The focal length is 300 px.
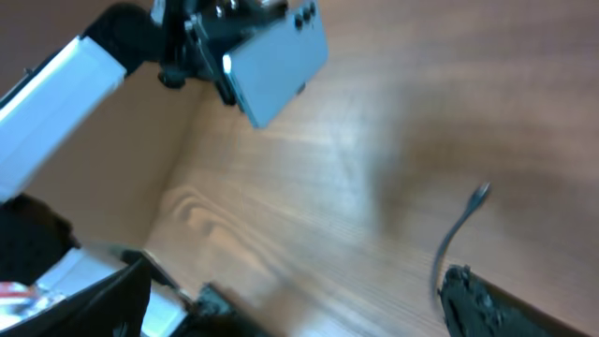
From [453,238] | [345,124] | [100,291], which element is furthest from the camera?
[345,124]

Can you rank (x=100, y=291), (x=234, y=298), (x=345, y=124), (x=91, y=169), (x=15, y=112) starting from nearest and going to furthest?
(x=100, y=291) → (x=15, y=112) → (x=345, y=124) → (x=234, y=298) → (x=91, y=169)

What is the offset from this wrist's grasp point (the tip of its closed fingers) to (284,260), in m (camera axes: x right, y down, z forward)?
(-0.021, 0.134, 0.457)

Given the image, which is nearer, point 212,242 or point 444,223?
point 444,223

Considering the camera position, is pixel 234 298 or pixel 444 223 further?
pixel 234 298

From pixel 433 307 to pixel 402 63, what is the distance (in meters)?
0.378

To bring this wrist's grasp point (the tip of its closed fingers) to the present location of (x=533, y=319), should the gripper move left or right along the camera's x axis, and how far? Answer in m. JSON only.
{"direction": "right", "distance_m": 0.049}

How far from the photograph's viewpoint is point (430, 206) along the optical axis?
0.412 metres

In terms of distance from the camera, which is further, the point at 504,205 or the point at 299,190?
the point at 299,190

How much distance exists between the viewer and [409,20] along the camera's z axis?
0.533m

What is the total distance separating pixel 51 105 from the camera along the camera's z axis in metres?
0.303

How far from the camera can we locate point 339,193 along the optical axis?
0.518m

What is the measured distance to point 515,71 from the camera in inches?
15.48

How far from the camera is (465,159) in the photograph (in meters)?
0.401

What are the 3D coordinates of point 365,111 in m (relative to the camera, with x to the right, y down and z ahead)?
(0.122, -0.098, 0.536)

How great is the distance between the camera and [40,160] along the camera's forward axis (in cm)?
30.9

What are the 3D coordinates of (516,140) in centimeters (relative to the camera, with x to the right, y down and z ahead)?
(26.9, -3.3, 36.8)

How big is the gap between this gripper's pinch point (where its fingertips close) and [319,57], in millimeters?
293

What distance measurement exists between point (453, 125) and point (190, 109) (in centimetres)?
81.6

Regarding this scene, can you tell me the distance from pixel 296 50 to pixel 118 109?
75.0cm

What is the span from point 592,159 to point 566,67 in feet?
0.385

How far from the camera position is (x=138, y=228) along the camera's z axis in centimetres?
93.7

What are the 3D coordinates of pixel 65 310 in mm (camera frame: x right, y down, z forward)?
(-49, 30, 63)

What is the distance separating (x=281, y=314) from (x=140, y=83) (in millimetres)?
753

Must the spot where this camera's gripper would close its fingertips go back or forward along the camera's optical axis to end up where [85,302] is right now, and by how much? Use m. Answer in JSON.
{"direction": "back", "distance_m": 0.028}

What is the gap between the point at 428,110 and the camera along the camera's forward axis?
0.458m

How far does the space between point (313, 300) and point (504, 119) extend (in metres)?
0.380
